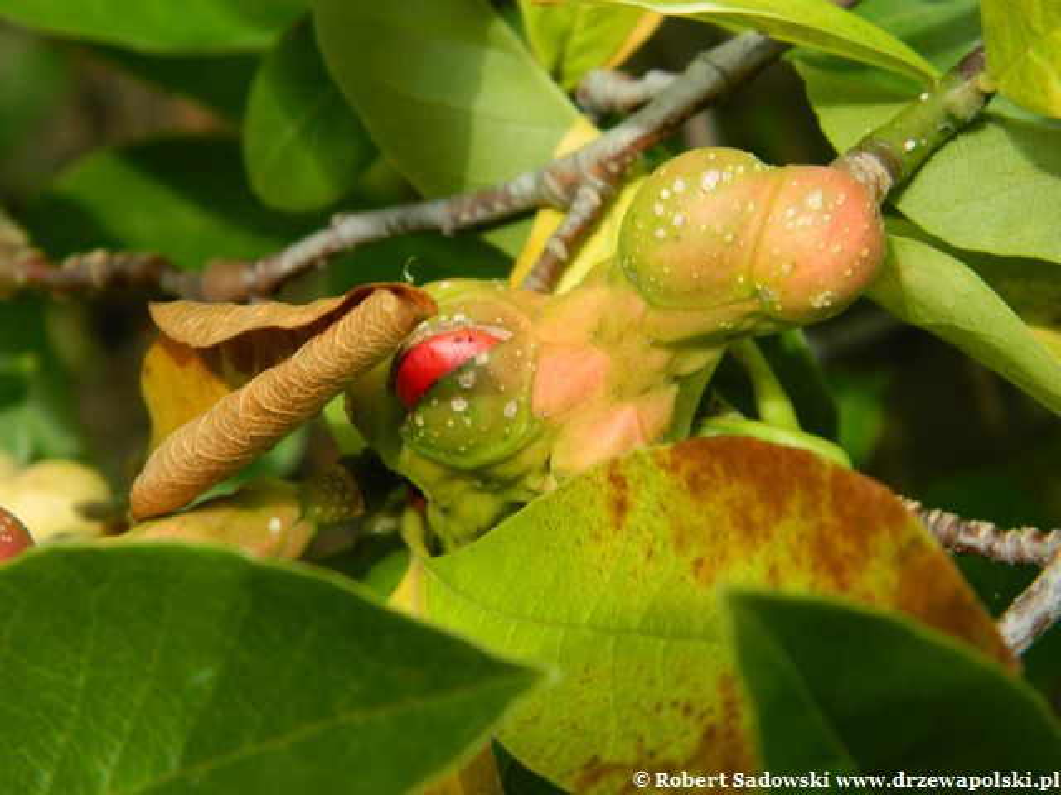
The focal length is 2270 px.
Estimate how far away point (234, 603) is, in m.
0.185
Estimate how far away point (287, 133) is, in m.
0.302
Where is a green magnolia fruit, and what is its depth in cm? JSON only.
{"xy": [610, 333], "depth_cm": 21.3}
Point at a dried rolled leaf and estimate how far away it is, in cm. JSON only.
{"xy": [276, 401], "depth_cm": 20.7}
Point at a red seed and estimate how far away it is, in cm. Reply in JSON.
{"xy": [436, 360], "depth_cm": 21.1}
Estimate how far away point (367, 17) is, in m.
0.257
